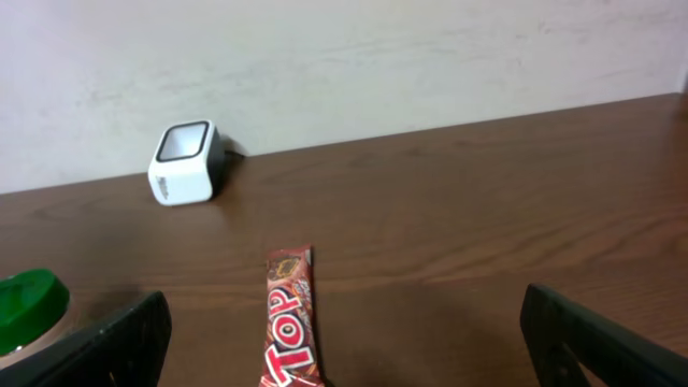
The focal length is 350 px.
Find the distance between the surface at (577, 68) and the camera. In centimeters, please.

53.8

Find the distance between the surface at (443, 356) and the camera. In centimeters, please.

24.8

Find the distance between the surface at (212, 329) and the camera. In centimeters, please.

30.4

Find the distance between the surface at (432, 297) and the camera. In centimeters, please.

29.4

